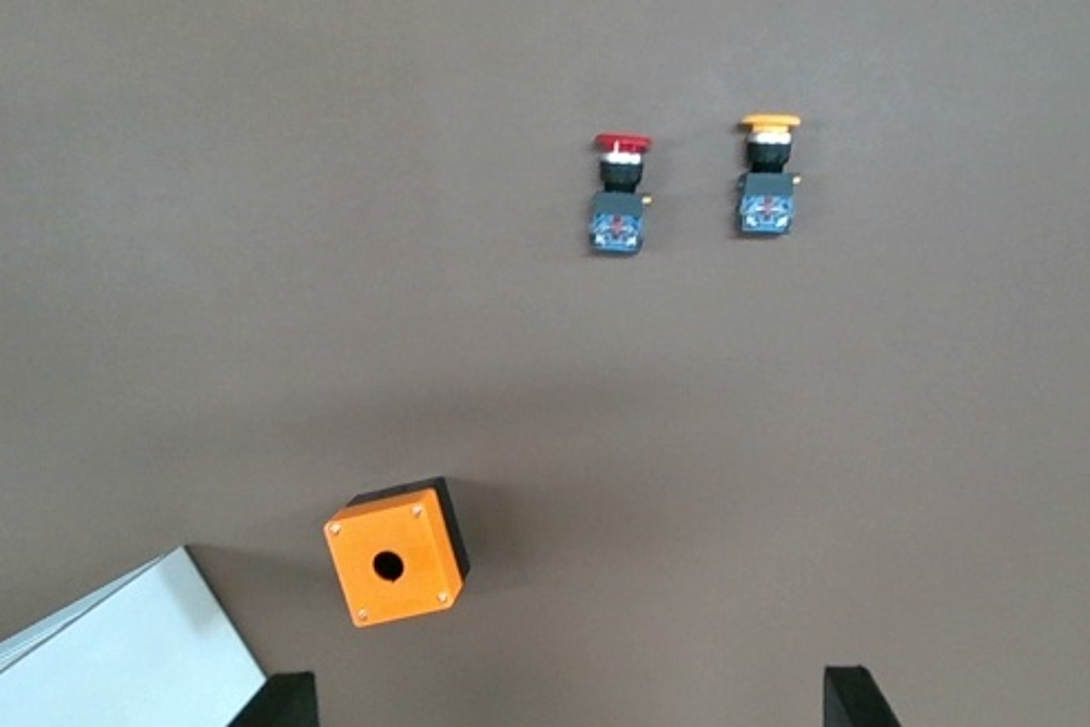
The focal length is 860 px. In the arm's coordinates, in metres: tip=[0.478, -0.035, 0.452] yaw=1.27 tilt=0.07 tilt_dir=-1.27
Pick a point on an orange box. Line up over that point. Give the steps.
Orange box: at (393, 539)
Where the gripper would land: (643, 355)
Gap right in the picture ≈ -0.169 m
Gap up in the picture ≈ -0.117 m
Picture right, in the arm's axes = (cos(yaw), sin(yaw)) = (cos(1.27), sin(1.27)) = (0.296, 0.955)
Picture up, in the arm's axes = (-sin(yaw), cos(yaw)) = (-0.955, 0.296)
Move = gap right · picture right + gap up · picture up = -0.169 · (0.296, 0.955) + (-0.117) · (-0.955, 0.296) = (0.062, -0.196) m
New position = tip + move = (0.478, -0.035) + (0.062, -0.196) = (0.540, -0.231) m
Distance to move = √(0.062² + (-0.196)²) = 0.206 m
Lined up to begin with (within 0.02 m)? 0.206 ≥ 0.02, so no
